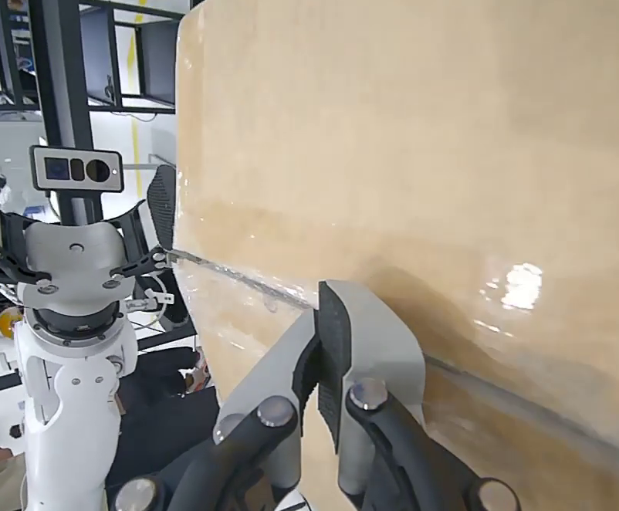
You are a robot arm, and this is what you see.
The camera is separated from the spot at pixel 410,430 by 7.3 cm.
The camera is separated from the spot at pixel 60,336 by 30.0 cm.
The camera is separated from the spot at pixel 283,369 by 9.6 cm.
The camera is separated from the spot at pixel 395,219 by 12.6 cm.
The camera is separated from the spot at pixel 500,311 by 10.1 cm.
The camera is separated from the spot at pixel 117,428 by 39.2 cm.
